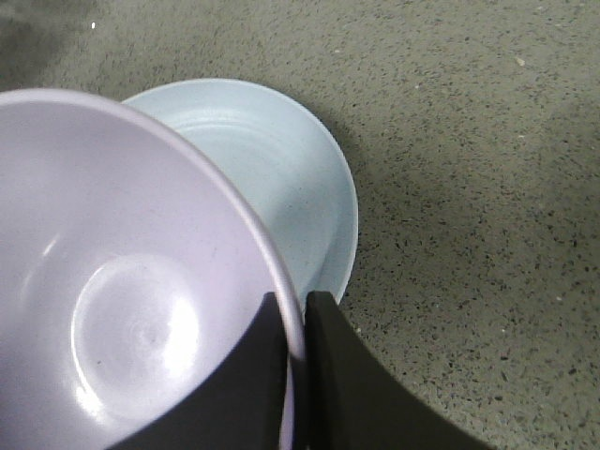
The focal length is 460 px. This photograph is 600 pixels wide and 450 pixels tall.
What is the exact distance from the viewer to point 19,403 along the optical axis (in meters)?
0.14

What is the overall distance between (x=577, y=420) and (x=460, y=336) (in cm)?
6.3

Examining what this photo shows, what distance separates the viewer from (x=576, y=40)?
0.32 metres

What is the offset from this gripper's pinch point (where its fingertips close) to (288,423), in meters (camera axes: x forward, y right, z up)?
(-0.018, -0.003, -0.017)

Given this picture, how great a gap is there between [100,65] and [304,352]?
14.95 inches

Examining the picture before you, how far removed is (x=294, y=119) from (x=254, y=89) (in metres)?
0.04

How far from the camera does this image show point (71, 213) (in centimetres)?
15.1

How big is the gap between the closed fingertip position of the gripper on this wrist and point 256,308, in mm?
21

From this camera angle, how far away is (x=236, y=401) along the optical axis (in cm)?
7.0

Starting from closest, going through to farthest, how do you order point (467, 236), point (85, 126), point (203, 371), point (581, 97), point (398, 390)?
1. point (398, 390)
2. point (85, 126)
3. point (203, 371)
4. point (467, 236)
5. point (581, 97)

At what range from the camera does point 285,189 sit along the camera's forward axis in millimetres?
298

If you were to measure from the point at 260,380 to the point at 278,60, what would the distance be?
31.9 centimetres

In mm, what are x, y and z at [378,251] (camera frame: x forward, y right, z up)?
(277, 46, -25)

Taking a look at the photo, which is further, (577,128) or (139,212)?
(577,128)

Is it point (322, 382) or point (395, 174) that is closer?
point (322, 382)

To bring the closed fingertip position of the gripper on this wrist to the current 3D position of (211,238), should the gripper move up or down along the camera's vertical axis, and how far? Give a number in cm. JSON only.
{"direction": "up", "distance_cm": 2.1}

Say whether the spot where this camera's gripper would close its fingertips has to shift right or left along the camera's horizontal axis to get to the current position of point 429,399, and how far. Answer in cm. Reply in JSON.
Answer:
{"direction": "right", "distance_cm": 6.5}

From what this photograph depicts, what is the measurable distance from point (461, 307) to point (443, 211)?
0.191 ft

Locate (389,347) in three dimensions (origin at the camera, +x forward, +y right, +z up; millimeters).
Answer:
(251, 47, -74)

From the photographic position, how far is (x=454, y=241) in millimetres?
271

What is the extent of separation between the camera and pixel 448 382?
238 mm

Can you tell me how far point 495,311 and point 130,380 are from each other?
0.19 metres

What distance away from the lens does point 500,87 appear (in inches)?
12.24

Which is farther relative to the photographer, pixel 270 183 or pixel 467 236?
pixel 270 183

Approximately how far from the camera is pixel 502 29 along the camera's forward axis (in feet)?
1.09

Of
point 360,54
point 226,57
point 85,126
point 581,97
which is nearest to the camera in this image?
point 85,126

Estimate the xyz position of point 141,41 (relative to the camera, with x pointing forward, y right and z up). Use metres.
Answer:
(0.403, -0.138, 0.146)
